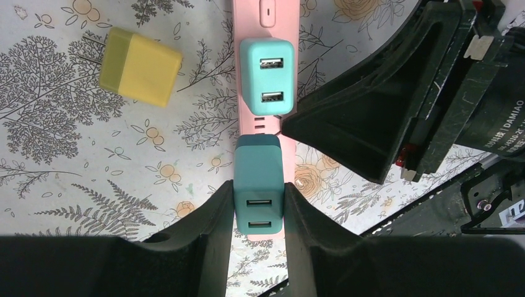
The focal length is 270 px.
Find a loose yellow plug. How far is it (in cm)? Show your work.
Pixel: (141, 68)
Opposite edges: (128, 97), (148, 38)
Apparent size = sqrt((148 - 128)**2 + (97 - 38)**2) = 62 px
Actual size ~ 4.1 cm
Distance = focal length * actual size / apparent size = 270 * 4.1 / 62 = 17.9 cm
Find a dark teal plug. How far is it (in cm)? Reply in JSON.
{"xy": [259, 186], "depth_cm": 12.8}
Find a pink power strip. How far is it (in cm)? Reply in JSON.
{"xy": [267, 12], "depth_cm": 17.0}
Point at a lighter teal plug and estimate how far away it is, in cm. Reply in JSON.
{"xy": [266, 77], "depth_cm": 14.3}
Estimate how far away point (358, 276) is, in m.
0.037
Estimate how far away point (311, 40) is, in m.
0.211
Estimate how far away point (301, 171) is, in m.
0.261
